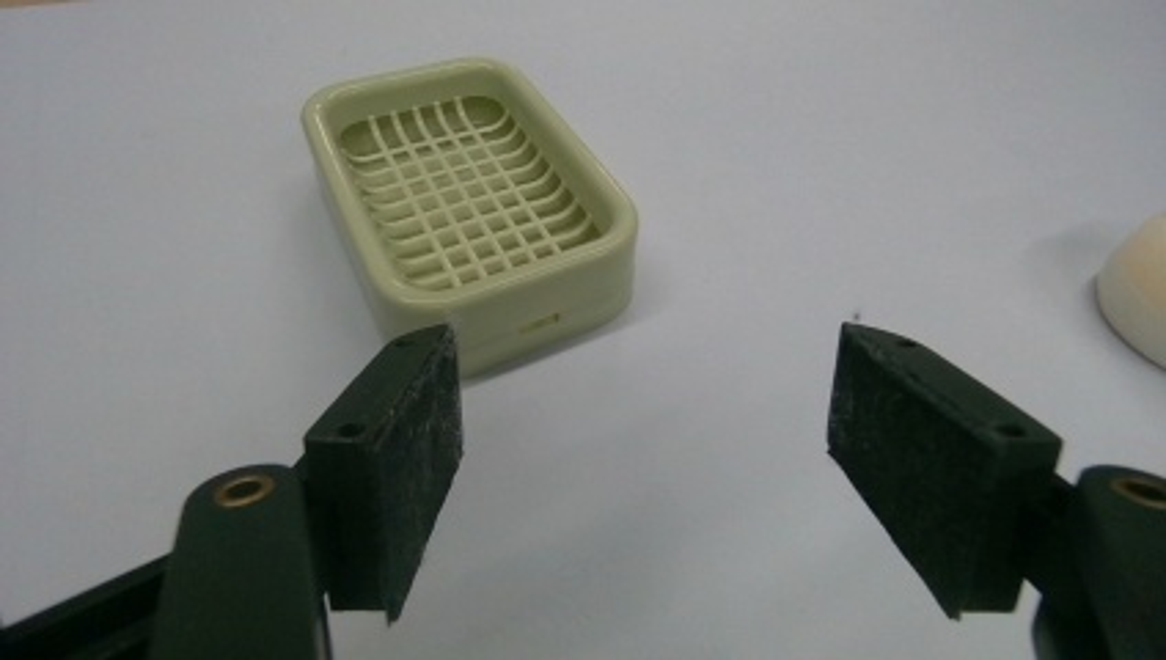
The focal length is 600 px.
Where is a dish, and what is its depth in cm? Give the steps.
Position in the image: (468, 207)
Edge pixels: (354, 253), (590, 155)
Size in the image = sqrt((590 - 354)**2 + (253 - 155)**2) = 256 px
Actual size ~ 8.5 cm
Depth = focal length * actual size / size in the image = 600 * 8.5 / 256 = 19.9 cm
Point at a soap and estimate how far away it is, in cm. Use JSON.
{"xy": [1134, 290], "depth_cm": 20.1}
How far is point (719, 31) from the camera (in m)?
0.335
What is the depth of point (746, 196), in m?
0.248
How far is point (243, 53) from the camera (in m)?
0.291
